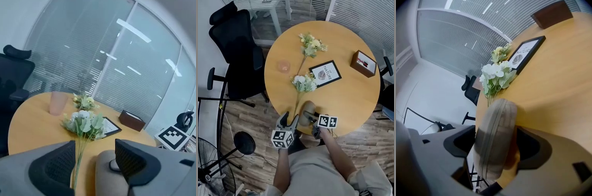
the flower stem at (78, 159) compared to the point at (47, 84), nearer: flower stem at (78, 159)
the point at (107, 78) compared to the point at (90, 119), nearer: point at (90, 119)
the flower stem at (78, 159) to the point at (123, 33) dist (centimeters): 121.7
3D distance between the point at (90, 71) and the point at (47, 84) (centimeters): 56.3
the point at (90, 71) camera depth (centimeters): 88.7
Distance (the point at (83, 55), the point at (90, 119)) (centimeters): 80.0
point-to-point distance the point at (107, 78)–the point at (57, 42) (centimeters): 73.5
